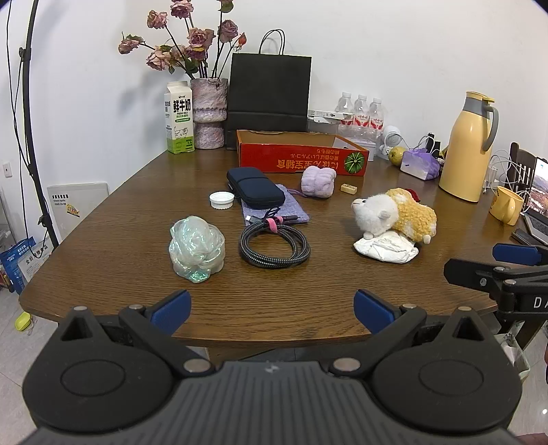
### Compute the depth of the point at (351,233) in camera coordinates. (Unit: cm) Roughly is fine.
37

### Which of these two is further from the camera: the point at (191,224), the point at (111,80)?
point at (111,80)

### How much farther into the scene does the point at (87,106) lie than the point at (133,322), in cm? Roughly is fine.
68

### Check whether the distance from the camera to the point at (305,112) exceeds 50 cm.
yes

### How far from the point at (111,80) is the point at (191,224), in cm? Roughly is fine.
92

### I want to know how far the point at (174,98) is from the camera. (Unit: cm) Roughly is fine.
66

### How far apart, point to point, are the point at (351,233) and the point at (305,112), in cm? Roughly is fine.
53

